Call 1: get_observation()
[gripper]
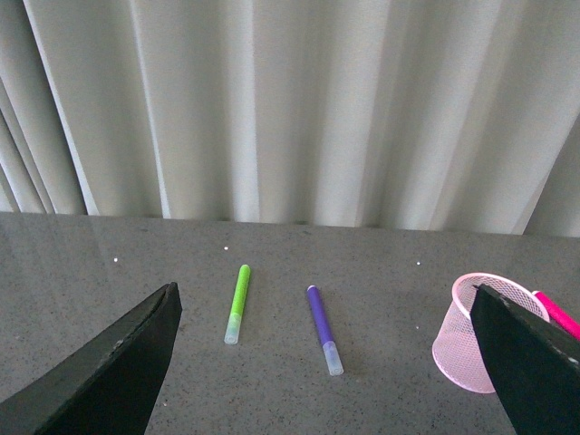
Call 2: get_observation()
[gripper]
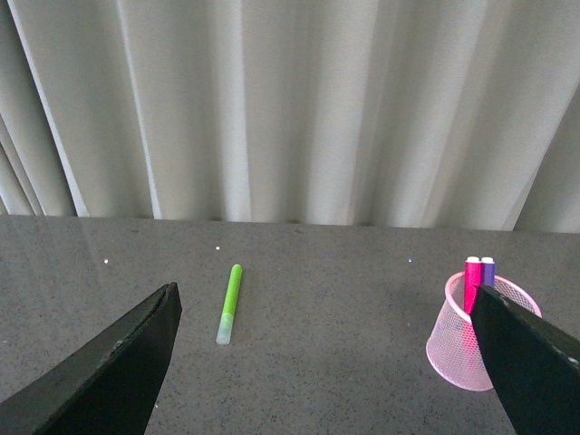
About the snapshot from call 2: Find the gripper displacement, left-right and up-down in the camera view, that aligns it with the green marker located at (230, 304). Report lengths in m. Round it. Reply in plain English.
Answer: 0.08 metres left and 0.26 metres down, roughly.
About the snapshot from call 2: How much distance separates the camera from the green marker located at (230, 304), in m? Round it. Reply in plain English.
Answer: Close to 0.47 metres.
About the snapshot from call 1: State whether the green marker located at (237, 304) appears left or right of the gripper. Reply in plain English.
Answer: I'm going with left.
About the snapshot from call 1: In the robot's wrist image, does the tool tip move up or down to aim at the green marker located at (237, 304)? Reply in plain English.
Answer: Down.
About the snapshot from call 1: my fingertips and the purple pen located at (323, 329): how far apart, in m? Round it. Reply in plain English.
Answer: I'd put it at 0.36 metres.
